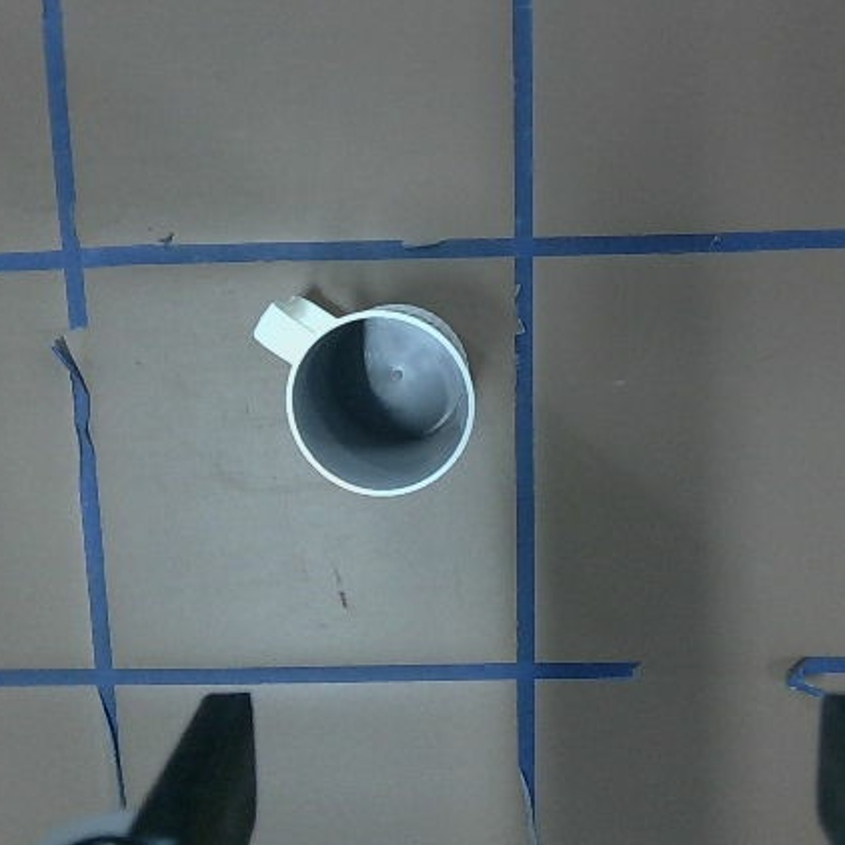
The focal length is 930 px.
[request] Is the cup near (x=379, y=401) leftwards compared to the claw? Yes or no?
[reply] yes
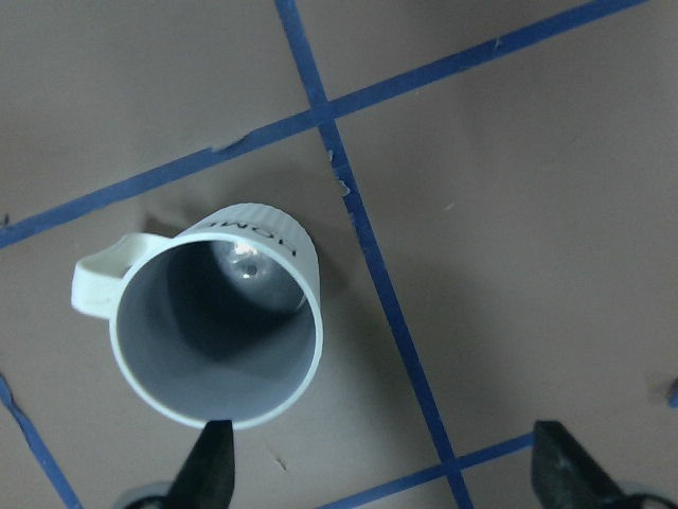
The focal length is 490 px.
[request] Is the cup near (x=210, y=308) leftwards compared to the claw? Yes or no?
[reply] yes
